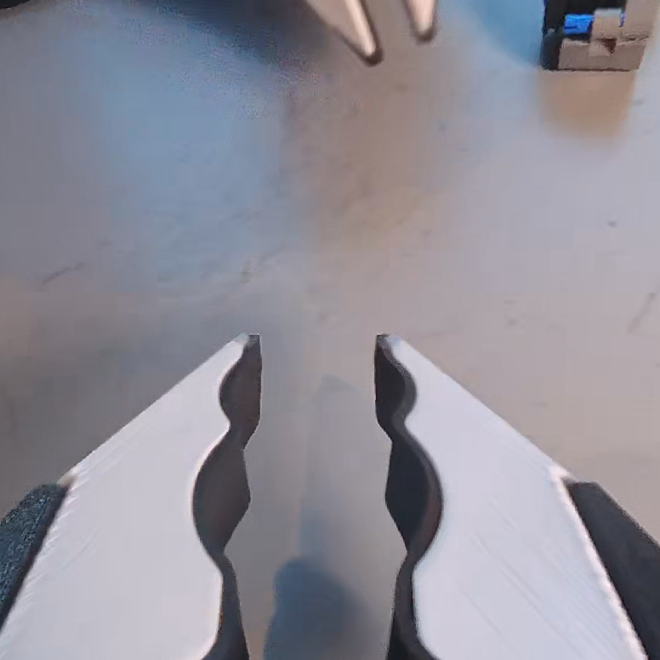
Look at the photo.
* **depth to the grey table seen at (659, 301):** 18.9 cm.
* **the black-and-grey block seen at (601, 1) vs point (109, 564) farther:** The black-and-grey block seen at (601, 1).
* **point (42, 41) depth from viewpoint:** 30.0 cm.
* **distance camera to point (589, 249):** 20.1 cm.
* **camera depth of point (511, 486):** 9.2 cm.
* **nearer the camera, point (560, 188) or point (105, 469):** Point (105, 469).
